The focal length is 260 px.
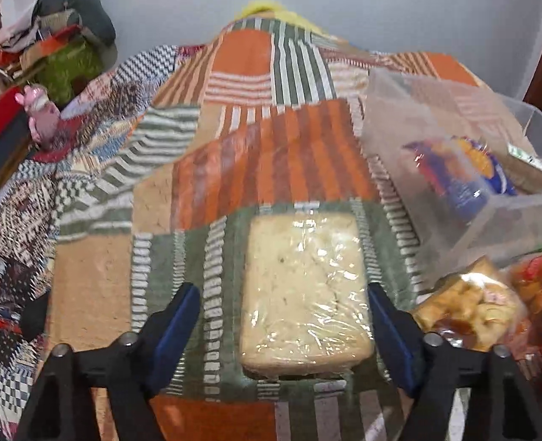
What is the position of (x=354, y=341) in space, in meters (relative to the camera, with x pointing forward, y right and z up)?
(0.092, 0.033, -0.049)

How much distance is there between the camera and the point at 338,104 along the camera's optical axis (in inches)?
10.02

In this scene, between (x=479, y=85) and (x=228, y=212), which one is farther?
(x=479, y=85)

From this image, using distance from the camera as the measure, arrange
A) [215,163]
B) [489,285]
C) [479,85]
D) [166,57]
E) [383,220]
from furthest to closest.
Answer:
[166,57], [479,85], [215,163], [383,220], [489,285]

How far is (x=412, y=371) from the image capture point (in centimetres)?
6.0

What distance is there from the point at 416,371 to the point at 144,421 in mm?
75

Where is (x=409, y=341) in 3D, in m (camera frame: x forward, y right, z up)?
(0.071, 0.045, -0.041)

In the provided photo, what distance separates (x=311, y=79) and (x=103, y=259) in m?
0.412

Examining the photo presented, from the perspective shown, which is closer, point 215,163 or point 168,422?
point 168,422

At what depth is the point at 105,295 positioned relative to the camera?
169 millimetres

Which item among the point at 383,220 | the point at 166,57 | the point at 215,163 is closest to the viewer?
the point at 383,220

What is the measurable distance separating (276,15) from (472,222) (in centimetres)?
72.2

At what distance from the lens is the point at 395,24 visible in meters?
1.051

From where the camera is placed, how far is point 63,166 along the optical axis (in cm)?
40.5

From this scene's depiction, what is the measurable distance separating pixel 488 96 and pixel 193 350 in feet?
1.127

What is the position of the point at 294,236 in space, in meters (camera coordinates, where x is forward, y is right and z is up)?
(0.122, 0.011, -0.008)

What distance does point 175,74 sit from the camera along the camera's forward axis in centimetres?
43.7

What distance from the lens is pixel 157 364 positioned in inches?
2.62

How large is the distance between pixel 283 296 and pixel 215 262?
70 mm

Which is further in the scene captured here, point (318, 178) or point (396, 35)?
point (396, 35)

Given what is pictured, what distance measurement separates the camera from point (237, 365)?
118 millimetres

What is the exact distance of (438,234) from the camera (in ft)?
0.407

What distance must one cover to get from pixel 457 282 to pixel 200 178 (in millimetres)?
198
